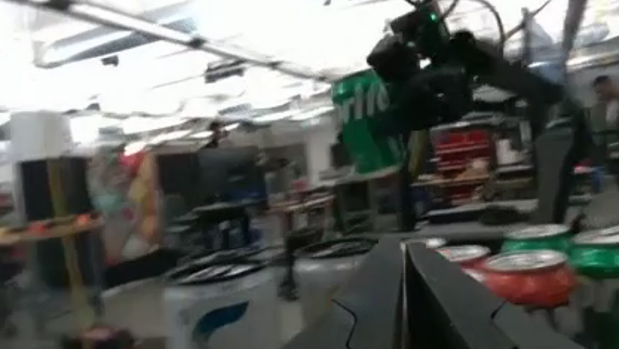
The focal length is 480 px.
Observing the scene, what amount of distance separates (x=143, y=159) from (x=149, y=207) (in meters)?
0.50

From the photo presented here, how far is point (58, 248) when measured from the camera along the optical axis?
4.11m

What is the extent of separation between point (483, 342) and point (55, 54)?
222.99 inches

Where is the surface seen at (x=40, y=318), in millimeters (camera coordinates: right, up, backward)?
(-2051, -1109, -3894)

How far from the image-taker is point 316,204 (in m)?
5.33

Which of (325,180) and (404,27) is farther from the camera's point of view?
(325,180)

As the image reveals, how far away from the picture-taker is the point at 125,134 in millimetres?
5192

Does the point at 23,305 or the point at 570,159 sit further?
the point at 23,305

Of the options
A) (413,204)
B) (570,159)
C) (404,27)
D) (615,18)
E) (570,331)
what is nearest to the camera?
(570,331)

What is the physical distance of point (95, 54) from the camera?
507.0 centimetres

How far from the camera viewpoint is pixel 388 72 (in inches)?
23.23

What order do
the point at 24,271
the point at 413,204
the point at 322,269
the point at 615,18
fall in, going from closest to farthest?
the point at 322,269 → the point at 413,204 → the point at 24,271 → the point at 615,18

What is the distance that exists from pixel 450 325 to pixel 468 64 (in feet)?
2.06

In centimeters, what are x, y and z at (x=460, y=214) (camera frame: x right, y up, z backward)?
(44.2, -11.7, -136.3)

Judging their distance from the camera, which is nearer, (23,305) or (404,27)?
(404,27)

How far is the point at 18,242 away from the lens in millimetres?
3786

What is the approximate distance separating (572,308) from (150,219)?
5307 millimetres

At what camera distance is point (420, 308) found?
0.09 m

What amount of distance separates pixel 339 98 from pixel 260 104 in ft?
15.98

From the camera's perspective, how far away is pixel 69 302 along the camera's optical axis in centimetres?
414.0

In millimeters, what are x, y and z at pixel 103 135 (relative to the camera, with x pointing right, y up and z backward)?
(-2090, 393, -5143)

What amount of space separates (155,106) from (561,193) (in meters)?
4.97

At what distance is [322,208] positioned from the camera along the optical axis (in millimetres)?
5349
